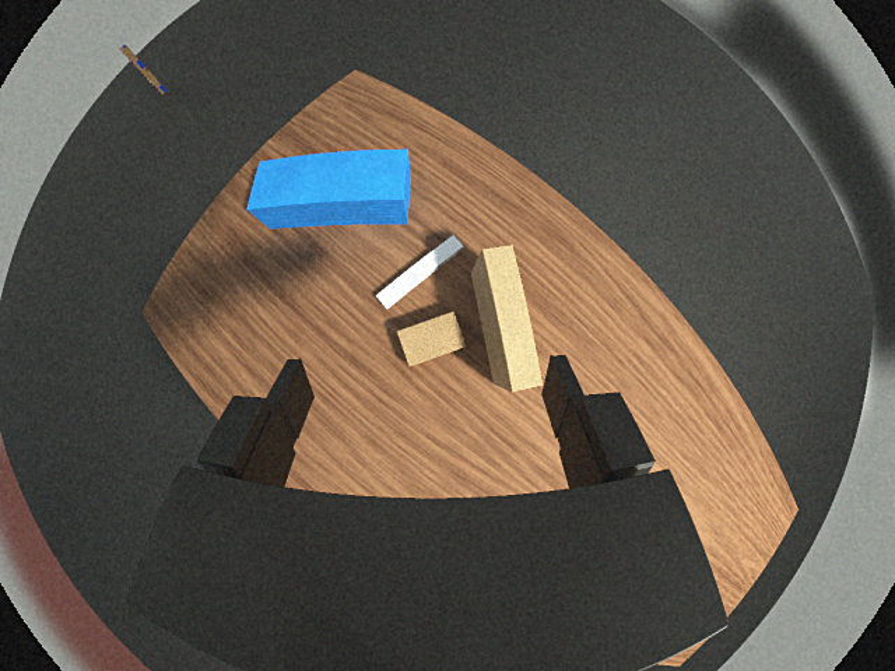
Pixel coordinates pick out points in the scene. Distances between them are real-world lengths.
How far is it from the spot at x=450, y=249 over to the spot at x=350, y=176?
approximately 162 millimeters
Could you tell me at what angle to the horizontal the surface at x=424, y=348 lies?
approximately 0 degrees
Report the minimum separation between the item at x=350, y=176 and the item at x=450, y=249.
approximately 57 millimeters
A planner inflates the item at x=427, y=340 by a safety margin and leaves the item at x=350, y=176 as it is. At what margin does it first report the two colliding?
approximately 140 millimeters
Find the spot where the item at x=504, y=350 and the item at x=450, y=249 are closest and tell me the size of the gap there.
approximately 33 millimeters
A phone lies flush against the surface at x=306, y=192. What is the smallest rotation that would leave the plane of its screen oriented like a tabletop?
approximately 0 degrees
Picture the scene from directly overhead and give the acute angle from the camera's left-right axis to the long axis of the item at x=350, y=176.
approximately 2 degrees
